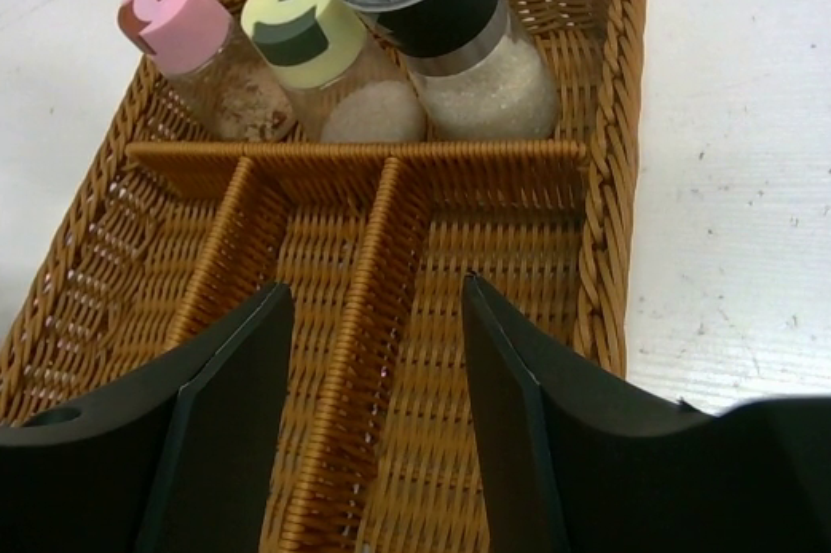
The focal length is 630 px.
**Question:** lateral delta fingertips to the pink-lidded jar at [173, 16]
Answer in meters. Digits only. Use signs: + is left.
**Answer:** +0.103

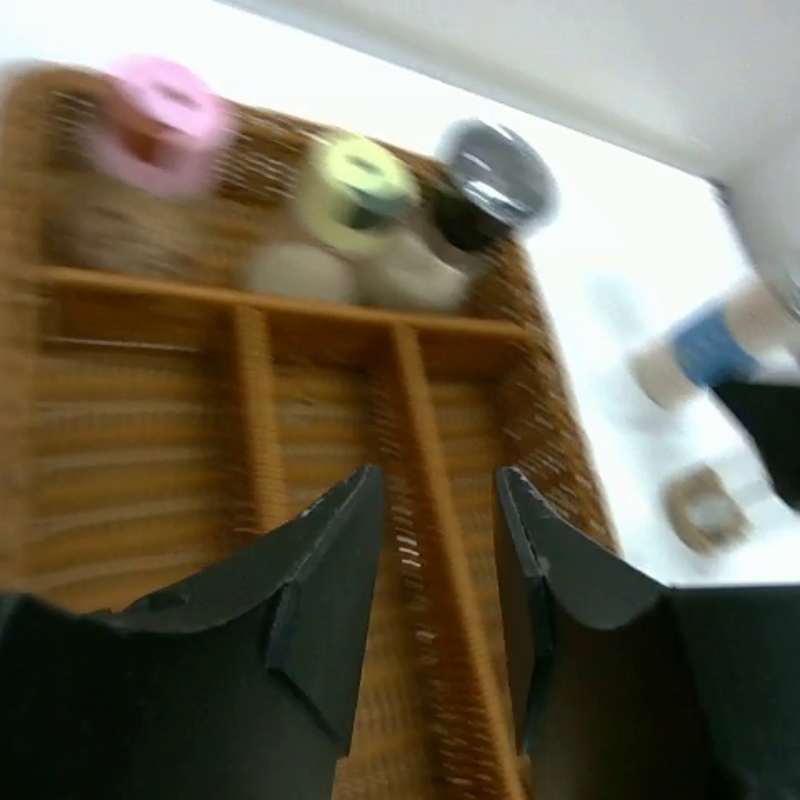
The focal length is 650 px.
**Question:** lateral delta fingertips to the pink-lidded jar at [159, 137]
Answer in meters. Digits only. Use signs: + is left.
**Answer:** +0.113

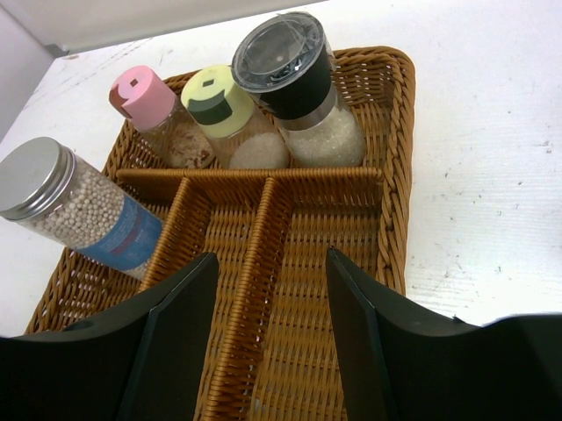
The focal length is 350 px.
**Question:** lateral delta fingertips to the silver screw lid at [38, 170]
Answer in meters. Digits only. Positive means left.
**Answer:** +0.146

